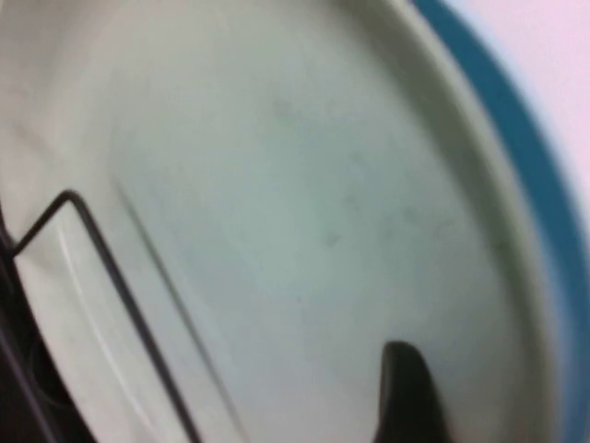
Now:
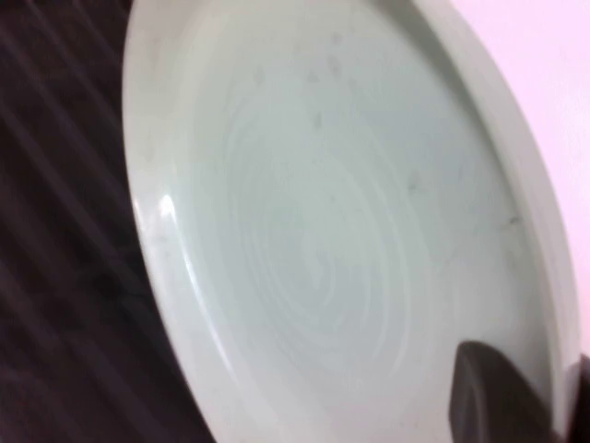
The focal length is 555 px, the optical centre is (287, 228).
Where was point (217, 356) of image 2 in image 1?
out of view
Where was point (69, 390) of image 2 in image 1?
out of view
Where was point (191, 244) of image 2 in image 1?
out of view
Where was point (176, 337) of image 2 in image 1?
out of view
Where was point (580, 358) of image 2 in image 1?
on the gripper
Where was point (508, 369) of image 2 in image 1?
on the gripper
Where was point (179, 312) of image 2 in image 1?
out of view
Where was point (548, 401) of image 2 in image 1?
on the gripper
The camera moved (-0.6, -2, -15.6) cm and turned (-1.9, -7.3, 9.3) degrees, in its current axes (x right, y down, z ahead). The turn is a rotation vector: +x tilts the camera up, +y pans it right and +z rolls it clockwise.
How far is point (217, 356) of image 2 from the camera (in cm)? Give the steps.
Match in image 1: out of view, so can't triangulate
Depth ≈ 22.9 cm
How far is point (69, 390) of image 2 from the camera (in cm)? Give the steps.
Match in image 1: out of view, so can't triangulate
Depth ≈ 34.6 cm
